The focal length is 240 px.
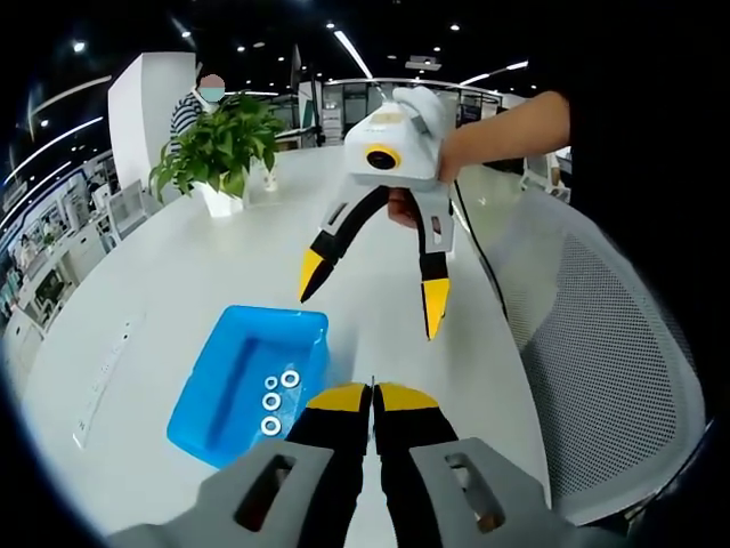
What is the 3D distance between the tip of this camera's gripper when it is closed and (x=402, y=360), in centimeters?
13.6

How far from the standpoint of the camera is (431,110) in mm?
144

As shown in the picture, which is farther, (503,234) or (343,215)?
(503,234)

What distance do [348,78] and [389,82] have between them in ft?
3.392

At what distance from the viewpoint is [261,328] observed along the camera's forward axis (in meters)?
0.248

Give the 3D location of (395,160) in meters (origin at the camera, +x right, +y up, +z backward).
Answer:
(0.019, 0.084, -0.162)

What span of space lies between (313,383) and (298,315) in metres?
0.070

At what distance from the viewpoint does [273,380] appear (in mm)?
217

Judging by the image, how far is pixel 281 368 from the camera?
232mm

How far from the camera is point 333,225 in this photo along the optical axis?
0.216 m

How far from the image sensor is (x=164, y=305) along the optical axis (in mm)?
302

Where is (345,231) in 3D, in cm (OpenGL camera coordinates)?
(-2.2, 4.0, -22.0)

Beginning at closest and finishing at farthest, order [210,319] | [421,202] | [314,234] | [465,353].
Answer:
[421,202], [465,353], [210,319], [314,234]

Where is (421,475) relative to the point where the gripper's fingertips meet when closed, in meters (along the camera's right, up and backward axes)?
(0.009, 0.010, 0.073)

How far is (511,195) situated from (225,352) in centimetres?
390.2

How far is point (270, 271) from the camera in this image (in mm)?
373

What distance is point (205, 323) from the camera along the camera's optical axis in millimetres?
279

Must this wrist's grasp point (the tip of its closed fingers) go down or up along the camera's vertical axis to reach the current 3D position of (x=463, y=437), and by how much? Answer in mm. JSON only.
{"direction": "down", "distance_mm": 89}

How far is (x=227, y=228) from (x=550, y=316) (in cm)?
66.2

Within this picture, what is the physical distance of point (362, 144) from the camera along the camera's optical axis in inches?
6.24

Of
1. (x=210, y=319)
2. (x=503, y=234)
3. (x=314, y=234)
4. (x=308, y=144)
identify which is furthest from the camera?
(x=308, y=144)

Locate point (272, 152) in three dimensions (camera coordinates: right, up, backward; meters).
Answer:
(-0.258, 0.325, -0.545)

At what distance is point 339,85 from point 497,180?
4.451 m

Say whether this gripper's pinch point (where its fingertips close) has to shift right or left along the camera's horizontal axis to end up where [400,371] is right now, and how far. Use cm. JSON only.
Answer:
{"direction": "right", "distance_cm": 2.9}

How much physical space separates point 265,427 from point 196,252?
43.1 cm

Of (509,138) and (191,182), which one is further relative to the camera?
(191,182)

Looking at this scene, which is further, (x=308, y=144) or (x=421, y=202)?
(x=308, y=144)
